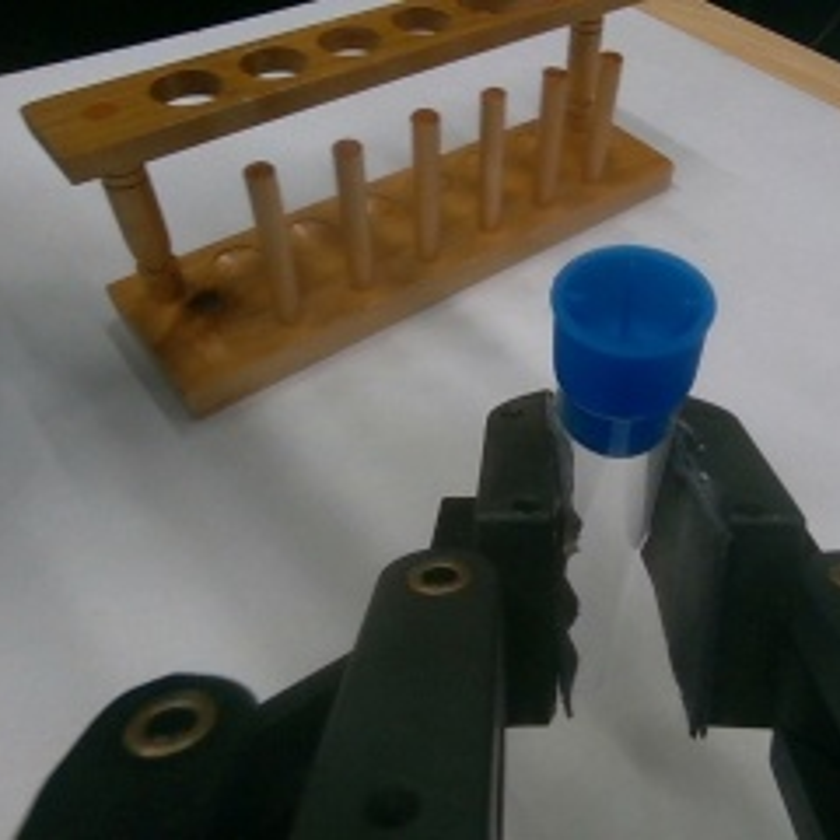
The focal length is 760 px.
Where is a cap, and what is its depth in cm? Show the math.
Pixel: (631, 295)
Edge pixels: (590, 447), (648, 249)
Apparent span = √((648 − 590)² + (447 − 249)²) = 206 px
Actual span ≈ 1.9 cm
Depth = focal length × actual span / apparent span = 760 × 1.9 / 206 = 7.0 cm
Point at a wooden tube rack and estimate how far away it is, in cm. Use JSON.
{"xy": [239, 309], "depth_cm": 27.3}
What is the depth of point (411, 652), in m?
0.06
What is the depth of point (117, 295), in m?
0.27
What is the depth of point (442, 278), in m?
0.29
